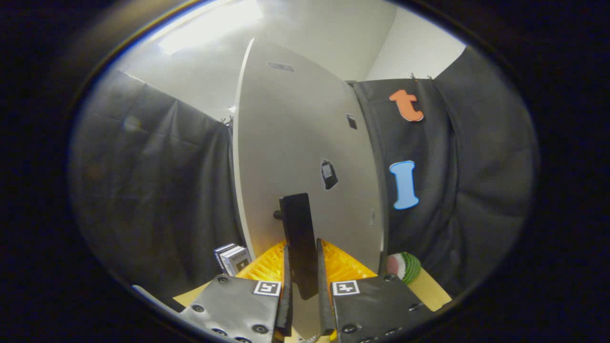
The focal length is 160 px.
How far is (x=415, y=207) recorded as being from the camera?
2.398ft

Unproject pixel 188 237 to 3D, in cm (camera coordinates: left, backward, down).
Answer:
(63.8, -58.5, 36.4)

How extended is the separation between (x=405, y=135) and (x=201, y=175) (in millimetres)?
1226

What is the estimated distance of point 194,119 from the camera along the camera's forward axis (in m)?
0.73

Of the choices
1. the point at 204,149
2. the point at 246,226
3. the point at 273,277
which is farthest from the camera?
the point at 204,149

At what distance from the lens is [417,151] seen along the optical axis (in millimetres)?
713

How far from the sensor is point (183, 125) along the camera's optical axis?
639mm

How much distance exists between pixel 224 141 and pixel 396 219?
1295mm

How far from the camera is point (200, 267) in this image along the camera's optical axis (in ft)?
1.83

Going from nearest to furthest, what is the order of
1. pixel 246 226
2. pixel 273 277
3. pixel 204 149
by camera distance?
pixel 273 277 < pixel 246 226 < pixel 204 149

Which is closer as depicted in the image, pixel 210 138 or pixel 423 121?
pixel 423 121

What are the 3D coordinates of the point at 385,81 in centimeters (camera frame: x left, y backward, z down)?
(-50.8, -75.4, -73.9)

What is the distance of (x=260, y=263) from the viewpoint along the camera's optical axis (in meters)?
0.10

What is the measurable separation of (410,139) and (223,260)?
46.52 inches

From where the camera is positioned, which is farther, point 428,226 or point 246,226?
point 428,226

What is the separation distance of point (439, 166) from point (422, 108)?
415mm

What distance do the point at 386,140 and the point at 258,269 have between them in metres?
0.90

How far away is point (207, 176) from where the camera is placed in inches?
32.26

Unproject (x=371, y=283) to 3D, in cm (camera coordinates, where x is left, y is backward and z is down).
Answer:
(-3.6, -6.3, 6.9)

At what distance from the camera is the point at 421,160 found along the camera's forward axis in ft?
2.31

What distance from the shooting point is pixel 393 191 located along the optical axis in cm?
78.1

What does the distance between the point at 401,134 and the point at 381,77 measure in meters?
1.42
